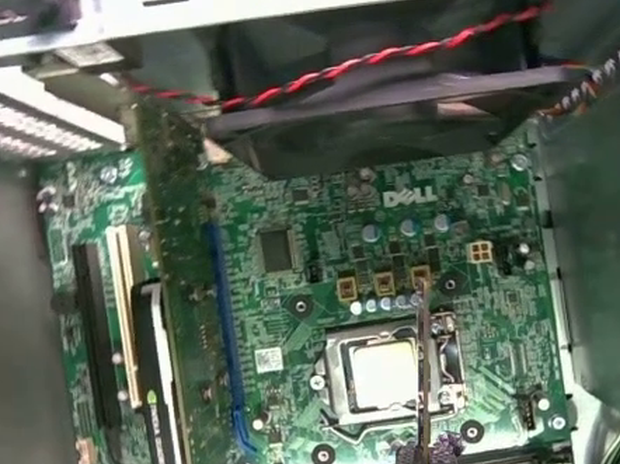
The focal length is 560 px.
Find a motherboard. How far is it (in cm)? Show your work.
Pixel: (234, 306)
Edge pixels: (64, 349), (548, 288)
Size in pixels = sqrt((548 - 64)^2 + (349 - 288)^2) = 488 px
Actual size ≈ 24.2 cm
Depth = focal length * actual size / size in pixels = 560 * 24.2 / 488 = 27.8 cm
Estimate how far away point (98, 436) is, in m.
0.271
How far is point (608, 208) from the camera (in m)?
0.219
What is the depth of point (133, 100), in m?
0.203
